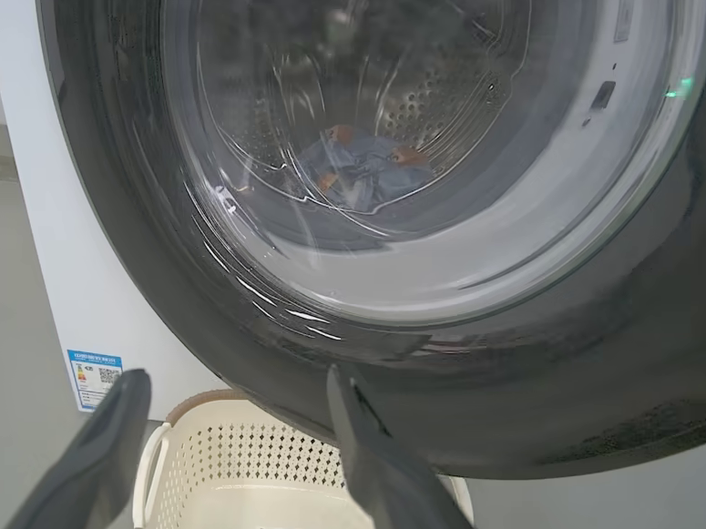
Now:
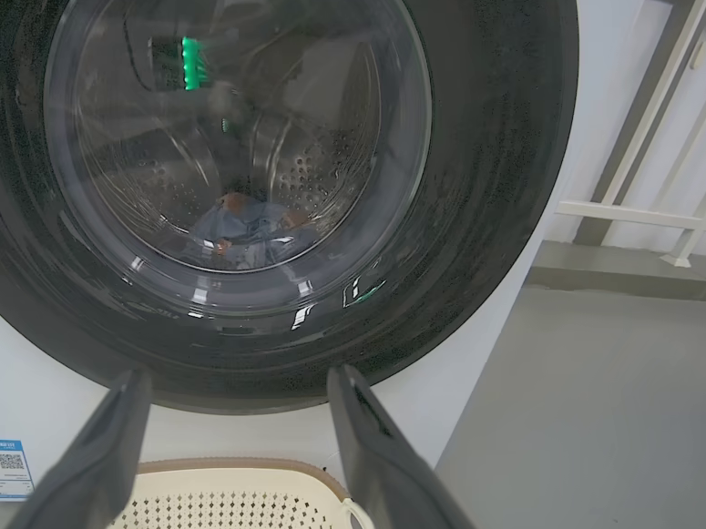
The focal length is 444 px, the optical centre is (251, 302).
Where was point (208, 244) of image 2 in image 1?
[311, 179]
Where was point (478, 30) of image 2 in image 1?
out of view
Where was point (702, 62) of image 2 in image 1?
out of view
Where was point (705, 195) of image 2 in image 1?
out of view
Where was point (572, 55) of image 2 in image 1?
out of view
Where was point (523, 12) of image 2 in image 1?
out of view
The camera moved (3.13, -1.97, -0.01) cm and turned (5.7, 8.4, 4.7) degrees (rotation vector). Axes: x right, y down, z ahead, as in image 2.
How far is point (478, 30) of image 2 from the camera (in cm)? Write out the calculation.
In image 1: out of view, so can't triangulate
Estimated depth ≈ 27.6 cm
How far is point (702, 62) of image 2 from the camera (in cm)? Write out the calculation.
In image 1: out of view, so can't triangulate
Estimated depth ≈ 101.1 cm
